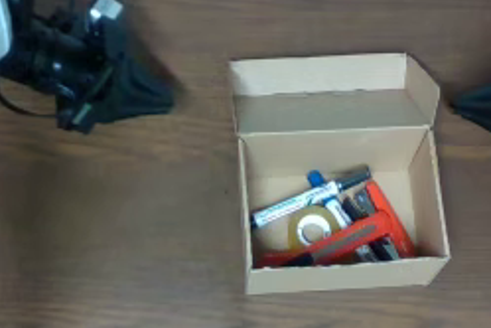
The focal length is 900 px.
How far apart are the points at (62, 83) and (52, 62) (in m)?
0.023
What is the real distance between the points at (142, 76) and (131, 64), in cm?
1.7
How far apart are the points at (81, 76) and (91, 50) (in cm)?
2.8
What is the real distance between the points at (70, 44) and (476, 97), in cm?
42.1
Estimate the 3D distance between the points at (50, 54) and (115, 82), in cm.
6.4
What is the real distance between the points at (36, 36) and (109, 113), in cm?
10.0
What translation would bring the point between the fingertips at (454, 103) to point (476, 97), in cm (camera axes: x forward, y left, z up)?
-0.7, -2.1, 0.5
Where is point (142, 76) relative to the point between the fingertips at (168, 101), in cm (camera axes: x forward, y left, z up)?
-2.0, 2.3, 2.3
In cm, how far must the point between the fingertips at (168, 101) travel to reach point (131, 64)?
5.5
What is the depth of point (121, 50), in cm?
86.4
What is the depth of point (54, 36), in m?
0.813
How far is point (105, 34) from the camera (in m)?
0.820
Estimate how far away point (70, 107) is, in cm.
85.0
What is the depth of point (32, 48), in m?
0.796
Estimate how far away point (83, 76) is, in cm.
82.4
